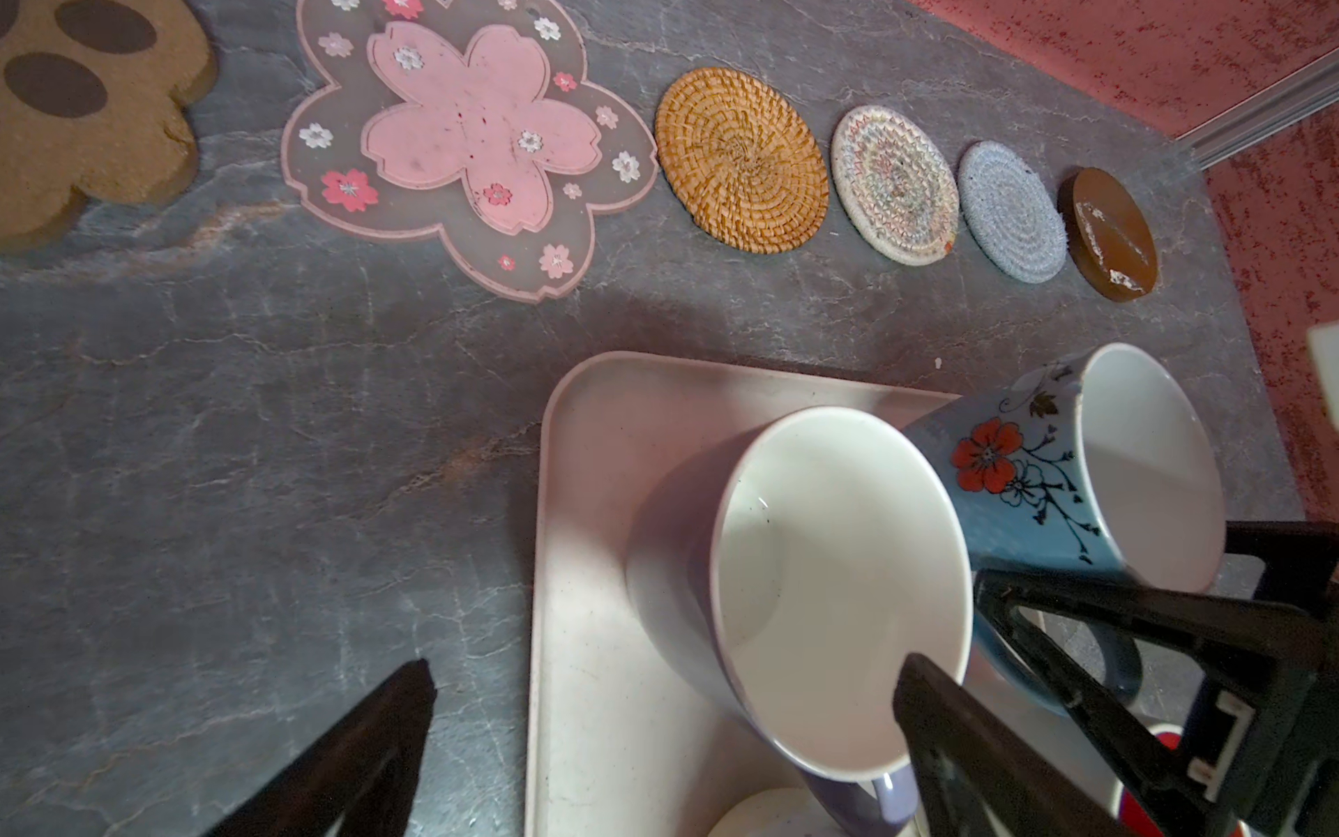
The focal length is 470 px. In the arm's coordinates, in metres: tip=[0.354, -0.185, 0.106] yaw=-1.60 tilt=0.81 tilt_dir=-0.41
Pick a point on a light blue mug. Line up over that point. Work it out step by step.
Light blue mug: pixel (1029, 478)
Going straight down, the gripper lands at: (569, 627)
Error right in the image ≈ 0.141 m
Error up in the image ≈ 0.047 m
Image right, in the arm's axes = (cos(yaw), sin(yaw)) = (cos(-1.60), sin(-1.60)) = (-0.029, -1.000)
Image up, in the arm's axes = (-sin(yaw), cos(yaw)) = (1.000, -0.029)
Move = error right × image right + error up × image up = 0.141 × (-0.029, -1.000) + 0.047 × (1.000, -0.029) = (0.043, -0.142) m
Target = tip + move = (0.354, -0.185) + (0.043, -0.142) = (0.397, -0.327) m
Length of the move = √(0.043² + (-0.142)²) = 0.148 m
Lined up to begin with (within 0.02 m)? 0.148 ≥ 0.02, so no
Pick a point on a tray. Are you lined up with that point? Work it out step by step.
Tray: pixel (579, 508)
Going straight down, the gripper lands at: (569, 627)
Error right in the image ≈ 0.003 m
Error up in the image ≈ 0.041 m
Image right, in the arm's axes = (cos(yaw), sin(yaw)) = (cos(-1.60), sin(-1.60)) = (-0.029, -1.000)
Image up, in the arm's axes = (-sin(yaw), cos(yaw)) = (1.000, -0.029)
Move = error right × image right + error up × image up = 0.003 × (-0.029, -1.000) + 0.041 × (1.000, -0.029) = (0.041, -0.004) m
Target = tip + move = (0.354, -0.185) + (0.041, -0.004) = (0.395, -0.189) m
Length of the move = √(0.041² + (-0.004)²) = 0.041 m
Lined up (within 0.02 m)? 0.041 ≥ 0.02, so no
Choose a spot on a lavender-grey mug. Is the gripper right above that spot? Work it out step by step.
Lavender-grey mug: pixel (834, 579)
Going straight down, the gripper lands at: (569, 627)
Error right in the image ≈ 0.094 m
Error up in the image ≈ 0.015 m
Image right, in the arm's axes = (cos(yaw), sin(yaw)) = (cos(-1.60), sin(-1.60)) = (-0.029, -1.000)
Image up, in the arm's axes = (-sin(yaw), cos(yaw)) = (1.000, -0.029)
Move = error right × image right + error up × image up = 0.094 × (-0.029, -1.000) + 0.015 × (1.000, -0.029) = (0.012, -0.094) m
Target = tip + move = (0.354, -0.185) + (0.012, -0.094) = (0.366, -0.279) m
Length of the move = √(0.012² + (-0.094)²) = 0.095 m
Lined up (within 0.02 m)? 0.095 ≥ 0.02, so no
